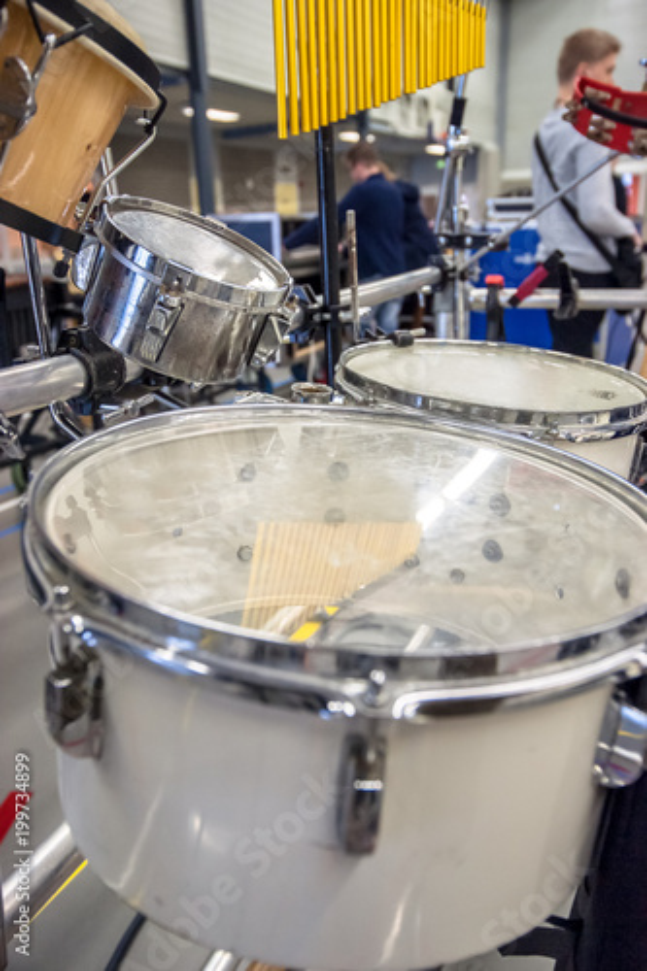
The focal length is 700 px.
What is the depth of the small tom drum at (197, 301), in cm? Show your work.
Opposite edges: (83, 244), (280, 343)
Real size: about 27.5 cm
Size in pixels = sqrt((280 - 83)^2 + (343 - 244)^2) = 220 px
Depth = focal length * real size / size in pixels = 700 * 27.5 / 220 = 87.5 cm
